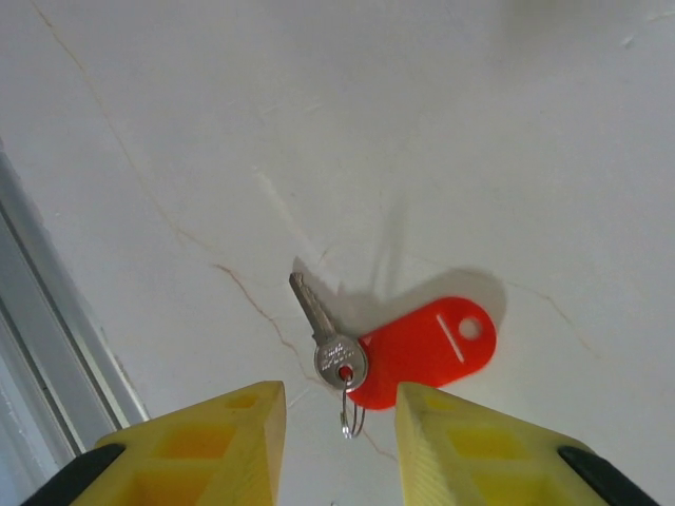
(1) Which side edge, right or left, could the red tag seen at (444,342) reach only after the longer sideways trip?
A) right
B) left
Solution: B
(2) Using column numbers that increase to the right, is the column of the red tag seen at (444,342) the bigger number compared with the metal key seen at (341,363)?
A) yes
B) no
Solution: A
